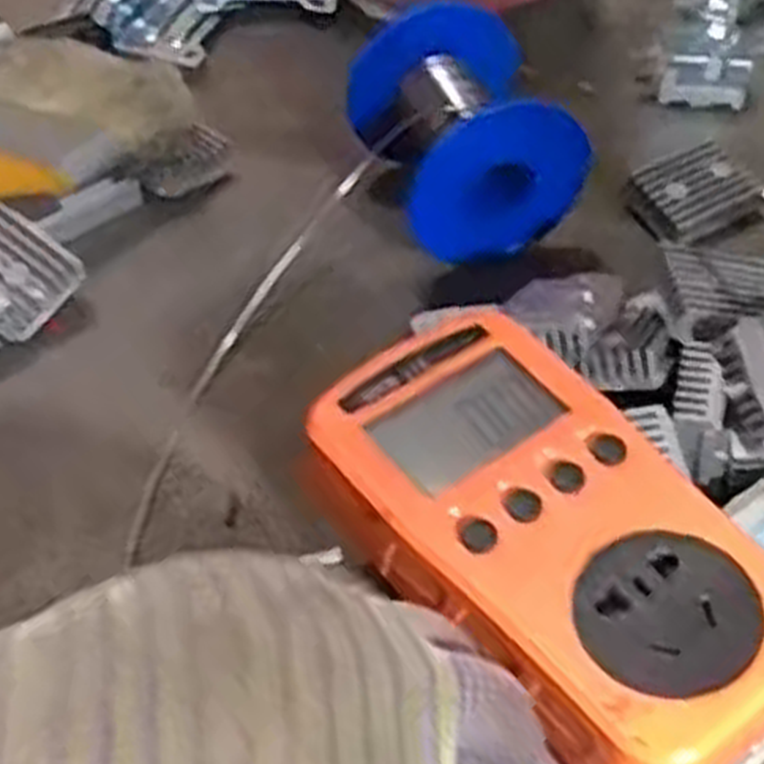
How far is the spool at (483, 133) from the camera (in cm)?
41.8
